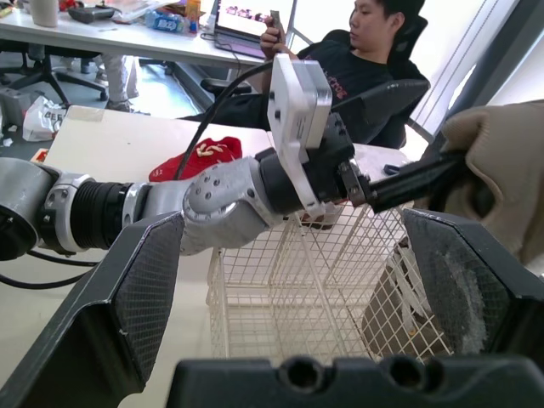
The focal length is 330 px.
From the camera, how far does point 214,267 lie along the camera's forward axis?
0.32 meters

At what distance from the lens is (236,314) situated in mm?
368

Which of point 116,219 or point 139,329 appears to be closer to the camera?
point 139,329

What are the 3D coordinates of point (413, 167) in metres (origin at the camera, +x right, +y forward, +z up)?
(0.090, 0.212, 0.023)

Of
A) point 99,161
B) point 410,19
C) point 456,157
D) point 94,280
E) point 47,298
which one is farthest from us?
point 410,19

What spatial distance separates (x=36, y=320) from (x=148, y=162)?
310mm

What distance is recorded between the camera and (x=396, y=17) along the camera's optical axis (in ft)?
3.00

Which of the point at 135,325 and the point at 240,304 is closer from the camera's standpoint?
the point at 135,325

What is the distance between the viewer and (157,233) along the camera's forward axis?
0.271 ft

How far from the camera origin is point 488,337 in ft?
0.21

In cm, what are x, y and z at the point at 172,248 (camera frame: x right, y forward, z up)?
(-2.9, 9.4, -1.3)

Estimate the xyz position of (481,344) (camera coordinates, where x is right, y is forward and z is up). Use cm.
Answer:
(4.3, 6.7, -2.9)

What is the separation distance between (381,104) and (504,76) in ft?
2.99

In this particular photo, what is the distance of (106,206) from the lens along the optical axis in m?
0.25

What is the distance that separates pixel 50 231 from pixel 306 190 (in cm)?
19.3

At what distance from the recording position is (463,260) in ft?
0.24

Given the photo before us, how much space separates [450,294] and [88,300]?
78 mm

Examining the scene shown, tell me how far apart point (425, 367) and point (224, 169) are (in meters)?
0.21

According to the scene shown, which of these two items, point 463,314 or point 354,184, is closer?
point 463,314

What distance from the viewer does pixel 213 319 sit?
0.35 metres

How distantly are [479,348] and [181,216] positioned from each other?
8.4 centimetres

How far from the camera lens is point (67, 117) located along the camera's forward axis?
598 mm

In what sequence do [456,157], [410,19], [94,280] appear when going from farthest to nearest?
1. [410,19]
2. [456,157]
3. [94,280]
